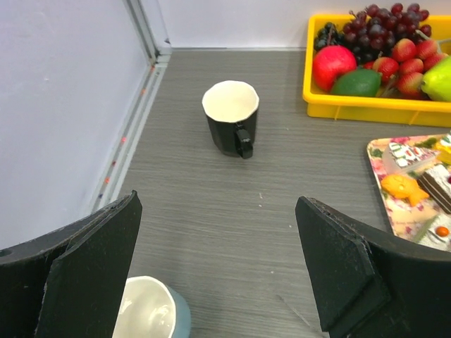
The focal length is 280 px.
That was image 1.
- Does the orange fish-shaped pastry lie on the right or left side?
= right
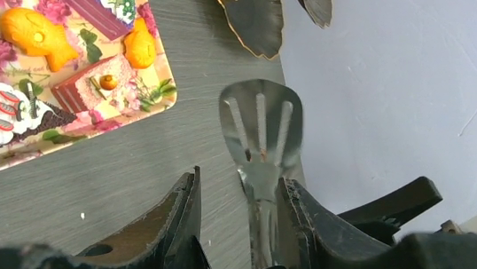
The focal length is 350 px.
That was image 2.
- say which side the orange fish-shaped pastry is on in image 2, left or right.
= left
